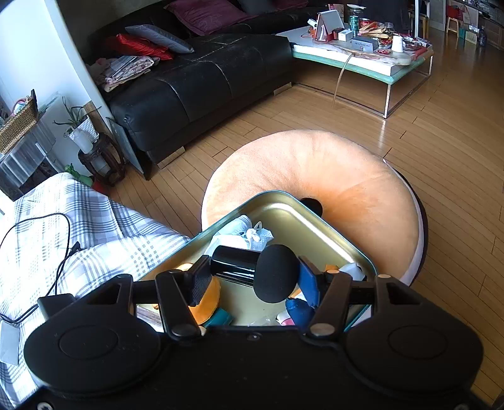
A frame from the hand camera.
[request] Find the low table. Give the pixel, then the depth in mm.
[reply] (362,54), 849 millimetres
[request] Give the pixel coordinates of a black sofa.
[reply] (205,82)
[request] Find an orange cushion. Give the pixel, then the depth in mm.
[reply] (315,164), 379 millimetres
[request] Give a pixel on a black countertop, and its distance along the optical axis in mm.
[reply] Not in this picture
